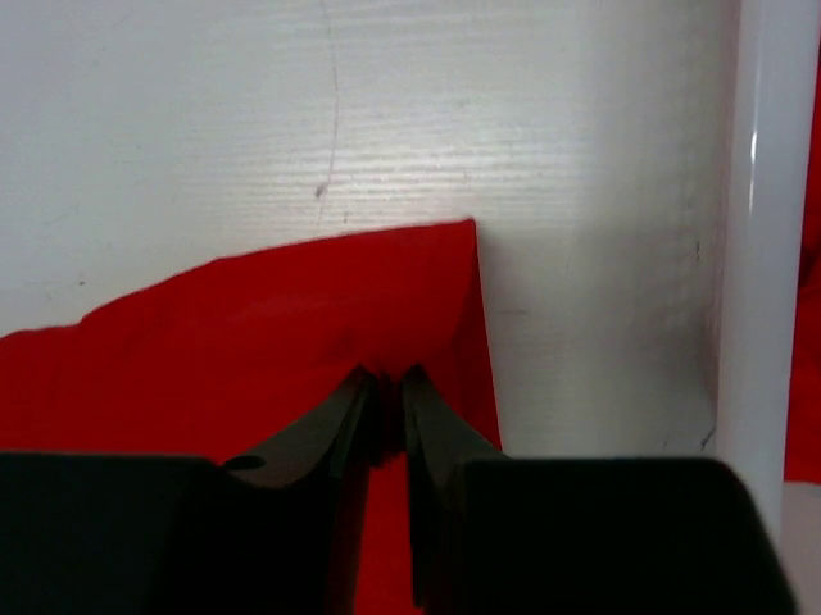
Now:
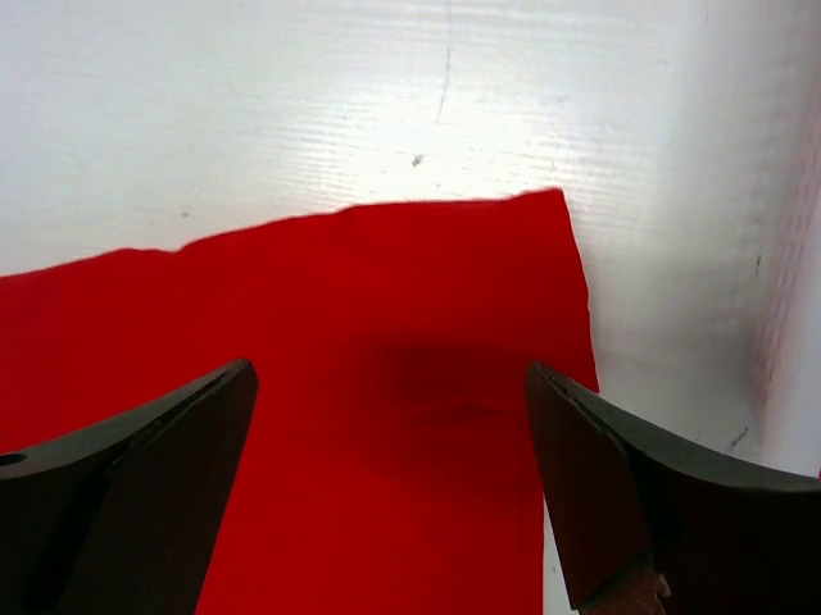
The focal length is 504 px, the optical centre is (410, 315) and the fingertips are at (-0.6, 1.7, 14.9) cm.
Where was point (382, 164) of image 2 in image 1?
[284, 200]
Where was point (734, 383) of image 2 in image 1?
[690, 381]
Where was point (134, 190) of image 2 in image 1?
[21, 264]
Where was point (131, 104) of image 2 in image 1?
[6, 172]
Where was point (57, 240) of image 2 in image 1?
out of view
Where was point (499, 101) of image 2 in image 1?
[396, 115]
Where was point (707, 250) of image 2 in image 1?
[642, 244]
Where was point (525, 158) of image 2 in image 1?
[434, 172]
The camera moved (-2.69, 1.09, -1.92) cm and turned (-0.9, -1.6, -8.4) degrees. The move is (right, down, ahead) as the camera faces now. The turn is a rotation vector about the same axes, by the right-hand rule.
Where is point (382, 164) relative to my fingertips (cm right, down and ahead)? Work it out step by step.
In image 1: (284, 200)
Lens distortion: small
Without the rotation = (284, 200) rotated by (0.9, 1.6, 8.4) degrees = (317, 176)
Parallax in x = 317 - 382 = -65 px
Pixels from centre = 317 - 410 = -93 px
Depth = (focal length * move right - pixels from centre * move ahead) / parallax = (504 * (-2.69) - (-93) * (-1.92)) / (-65) = (-1355.76 - 178.56) / (-65) = -1534.32 / (-65) = 23.6 cm
Right of the camera = (x - centre x) * depth / focal length = (382 - 410) * 23.6 / 504 = -1.3 cm
Down from the camera = (y - centre y) * depth / focal length = (164 - 315) * 23.6 / 504 = -7.1 cm
From the fingertips = (right, down, depth) - fingertips = (-1.3, -7.1, 23.6) - (-0.6, 1.7, 14.9) = (-0.7, -8.8, 8.7) cm
Between the fingers? no
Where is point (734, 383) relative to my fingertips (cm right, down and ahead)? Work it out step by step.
In image 1: (690, 381)
Lens distortion: small
Without the rotation = (690, 381) rotated by (0.9, 1.6, 8.4) degrees = (696, 416)
Parallax in x = 696 - 734 = -38 px
Pixels from centre = 696 - 410 = 286 px
Depth = (focal length * move right - pixels from centre * move ahead) / parallax = (504 * (-2.69) - 286 * (-1.92)) / (-38) = (-1355.76 - (-549.12)) / (-38) = -806.64 / (-38) = 21.2 cm
Right of the camera: about 13.8 cm
Down from the camera: about 2.9 cm
From the fingertips = (right, down, depth) - fingertips = (13.8, 2.9, 21.2) - (-0.6, 1.7, 14.9) = (14.4, 1.2, 6.3) cm
Between the fingers? no
